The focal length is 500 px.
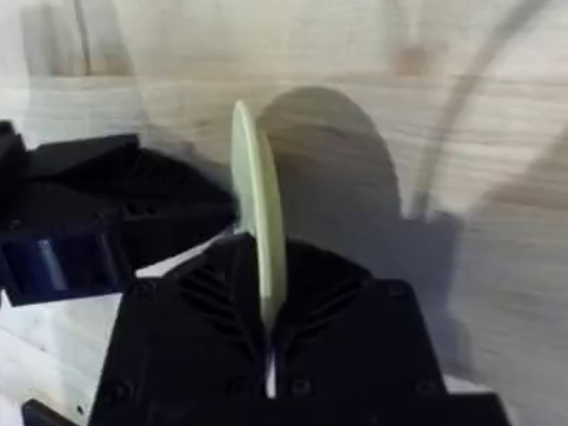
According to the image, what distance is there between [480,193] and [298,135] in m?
0.08

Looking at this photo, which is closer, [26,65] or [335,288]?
[335,288]

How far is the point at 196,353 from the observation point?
0.408ft

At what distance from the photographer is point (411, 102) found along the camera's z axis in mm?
201

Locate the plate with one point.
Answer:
(257, 206)

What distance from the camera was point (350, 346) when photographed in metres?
0.13

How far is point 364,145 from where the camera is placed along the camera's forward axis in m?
0.22

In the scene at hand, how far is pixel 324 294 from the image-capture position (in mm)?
148

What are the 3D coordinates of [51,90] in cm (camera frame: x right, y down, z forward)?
(-15.3, -8.1, 32.6)

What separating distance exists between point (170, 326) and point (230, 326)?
1.6 centimetres

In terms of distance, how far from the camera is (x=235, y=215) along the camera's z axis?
0.24 meters

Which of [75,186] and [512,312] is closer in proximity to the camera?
[512,312]

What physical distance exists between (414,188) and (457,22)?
0.211 ft

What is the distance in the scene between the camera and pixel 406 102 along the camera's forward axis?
20.2cm

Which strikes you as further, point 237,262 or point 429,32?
point 429,32

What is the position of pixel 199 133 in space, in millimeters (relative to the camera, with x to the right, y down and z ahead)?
(-45, -42, 266)

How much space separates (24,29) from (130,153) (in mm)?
151

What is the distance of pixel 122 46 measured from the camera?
0.28 metres
